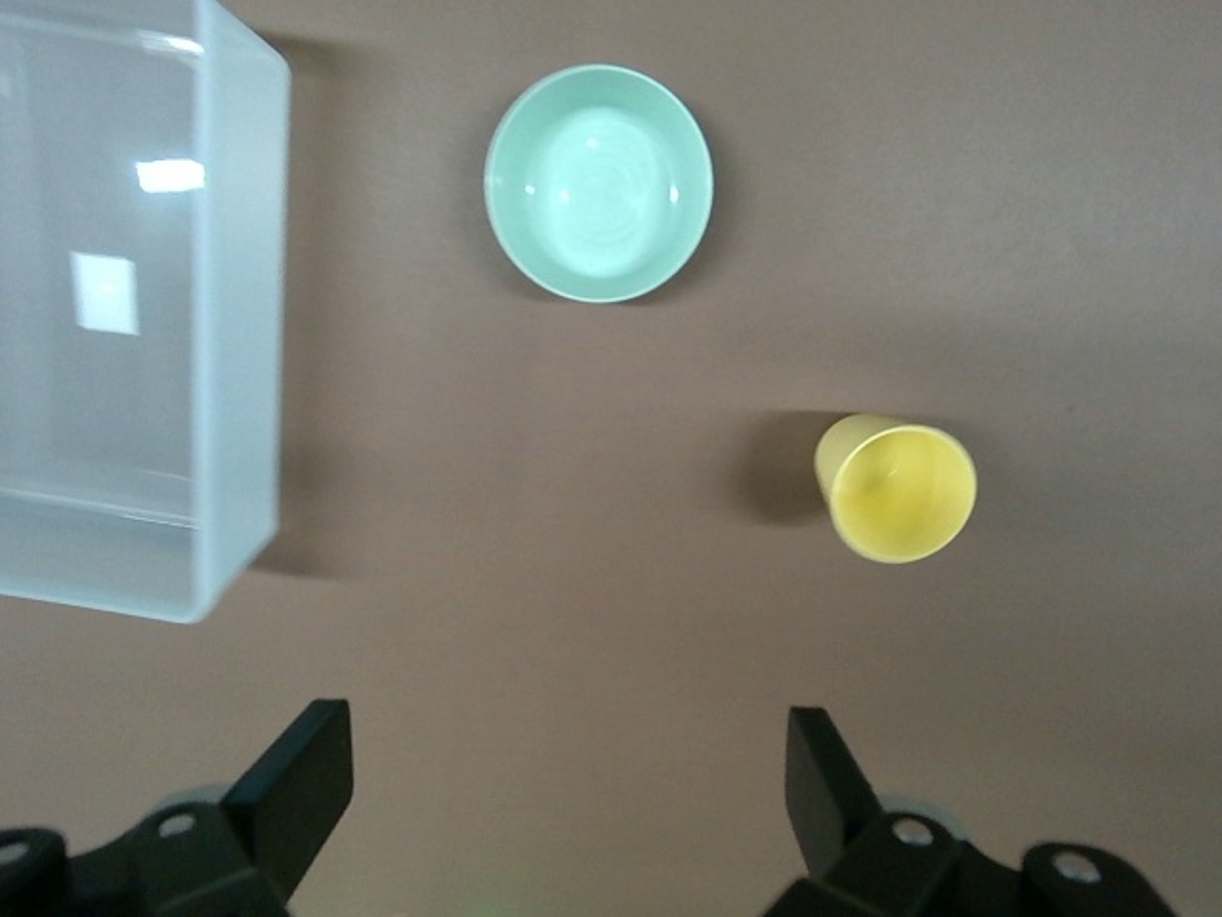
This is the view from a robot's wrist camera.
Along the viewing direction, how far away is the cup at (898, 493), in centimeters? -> ~45.8 cm
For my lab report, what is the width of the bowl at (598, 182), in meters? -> ~0.125 m
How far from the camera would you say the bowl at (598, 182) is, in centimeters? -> ~43.3 cm
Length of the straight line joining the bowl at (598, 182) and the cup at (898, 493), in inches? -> ~10.3 in
